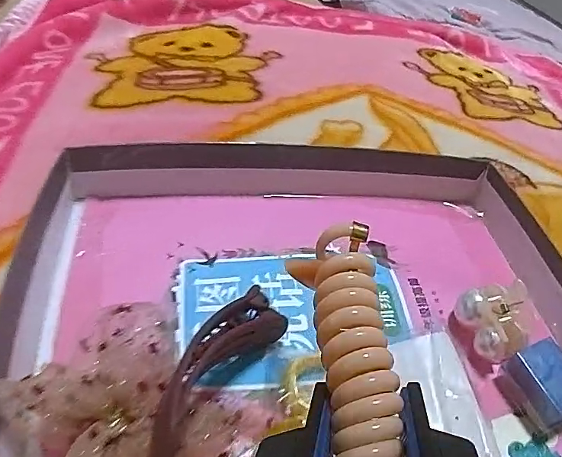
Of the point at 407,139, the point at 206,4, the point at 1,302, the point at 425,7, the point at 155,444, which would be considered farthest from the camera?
the point at 425,7

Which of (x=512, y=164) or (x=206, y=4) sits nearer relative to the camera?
(x=512, y=164)

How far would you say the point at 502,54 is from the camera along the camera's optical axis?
680 mm

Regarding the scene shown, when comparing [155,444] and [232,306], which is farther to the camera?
[232,306]

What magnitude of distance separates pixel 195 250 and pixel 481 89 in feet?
1.466

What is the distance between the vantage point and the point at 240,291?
247 millimetres

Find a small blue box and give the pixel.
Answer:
(549, 378)

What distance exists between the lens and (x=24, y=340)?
7.68 inches

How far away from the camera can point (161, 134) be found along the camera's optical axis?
0.360 meters

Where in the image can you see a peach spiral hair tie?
(354, 351)

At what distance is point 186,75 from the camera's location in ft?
1.445

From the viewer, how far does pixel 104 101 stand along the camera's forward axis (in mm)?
393

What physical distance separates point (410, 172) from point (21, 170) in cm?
28.6

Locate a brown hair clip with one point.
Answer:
[213, 362]

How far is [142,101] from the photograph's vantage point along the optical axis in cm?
39.6

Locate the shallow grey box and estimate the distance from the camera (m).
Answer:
[282,158], 0.305 m

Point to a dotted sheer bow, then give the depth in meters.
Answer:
[114,404], 0.162 meters

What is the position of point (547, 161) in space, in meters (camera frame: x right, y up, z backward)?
(0.272, 0.077, -0.429)

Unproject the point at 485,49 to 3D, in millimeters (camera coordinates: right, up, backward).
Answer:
(313, 297, -668)

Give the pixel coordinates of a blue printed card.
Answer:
(216, 299)

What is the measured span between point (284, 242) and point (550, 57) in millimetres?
775

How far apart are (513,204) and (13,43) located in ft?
1.742

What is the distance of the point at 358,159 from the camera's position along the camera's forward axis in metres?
0.313
